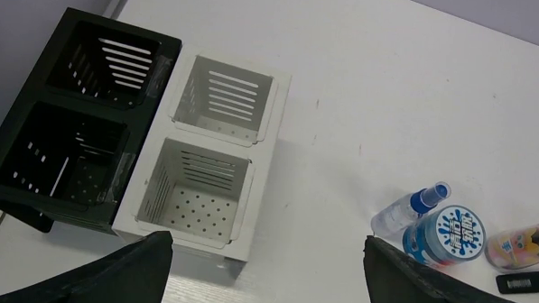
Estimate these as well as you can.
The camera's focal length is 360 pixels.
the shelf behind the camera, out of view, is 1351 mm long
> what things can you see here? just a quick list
black and white slotted bins, a clear bottle, round containers, gripper fingers
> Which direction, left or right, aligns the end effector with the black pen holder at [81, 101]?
left
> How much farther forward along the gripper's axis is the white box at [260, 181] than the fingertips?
0.123 m
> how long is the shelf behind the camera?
1351 mm
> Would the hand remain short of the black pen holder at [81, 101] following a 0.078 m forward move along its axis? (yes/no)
yes
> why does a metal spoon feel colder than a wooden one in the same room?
metal conducts heat away from your hand faster than wood does.
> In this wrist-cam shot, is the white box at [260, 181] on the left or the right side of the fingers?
left
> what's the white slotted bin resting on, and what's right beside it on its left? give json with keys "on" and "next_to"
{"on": "white table", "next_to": "black slotted bin"}
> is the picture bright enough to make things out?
yes, it's evenly lit and bright enough to see things clearly.
